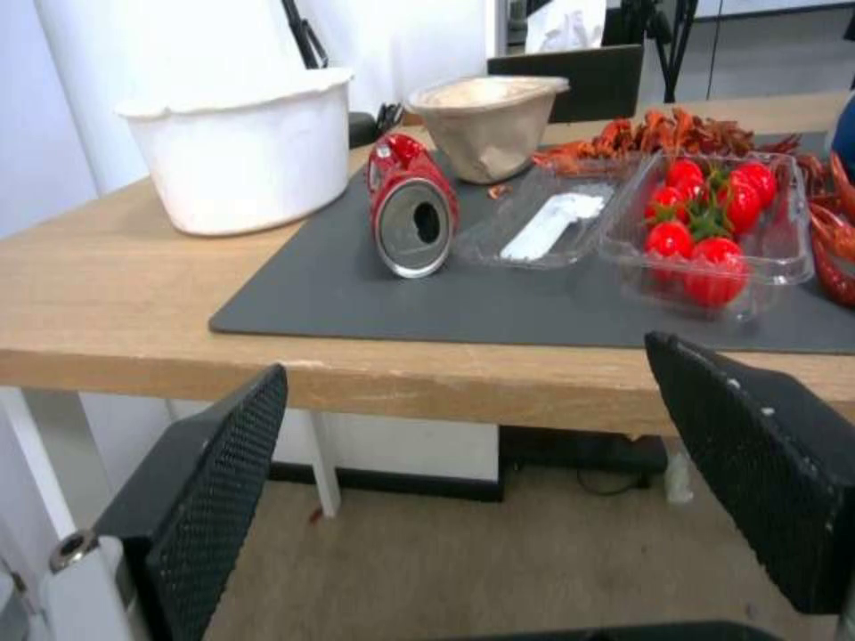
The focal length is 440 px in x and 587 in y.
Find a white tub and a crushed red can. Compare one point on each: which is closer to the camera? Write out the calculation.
White tub: pixel (245, 158), depth ≈ 37.9 cm
Crushed red can: pixel (414, 201), depth ≈ 28.9 cm
Compare the depths: 28.9 < 37.9
Answer: crushed red can
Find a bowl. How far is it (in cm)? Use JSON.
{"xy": [485, 121], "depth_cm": 40.6}
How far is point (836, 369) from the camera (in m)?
0.20
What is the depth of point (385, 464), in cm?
120.5
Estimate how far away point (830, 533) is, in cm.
6.6
